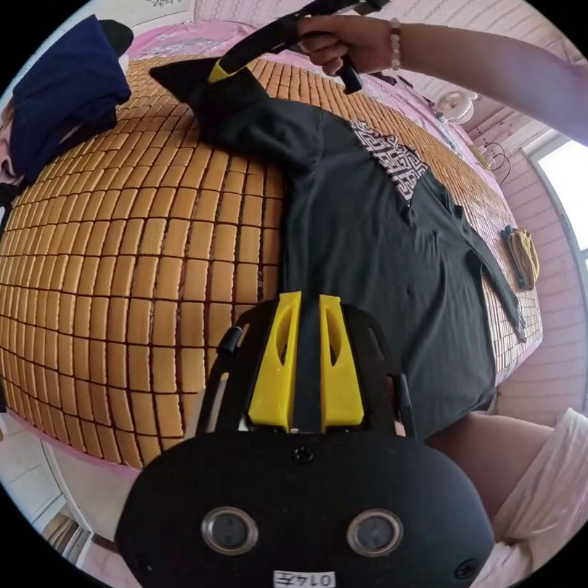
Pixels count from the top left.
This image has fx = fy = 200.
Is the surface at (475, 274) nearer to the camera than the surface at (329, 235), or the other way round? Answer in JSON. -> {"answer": "surface at (329, 235)"}
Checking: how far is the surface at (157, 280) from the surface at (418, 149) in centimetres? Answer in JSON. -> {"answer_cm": 70.7}
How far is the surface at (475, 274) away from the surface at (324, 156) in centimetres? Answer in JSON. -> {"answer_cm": 42.1}
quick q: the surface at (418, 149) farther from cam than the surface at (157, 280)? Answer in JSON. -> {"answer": true}
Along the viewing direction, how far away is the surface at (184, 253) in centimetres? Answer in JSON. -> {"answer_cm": 18.9}
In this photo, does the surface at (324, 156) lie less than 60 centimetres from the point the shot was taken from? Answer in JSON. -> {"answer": true}
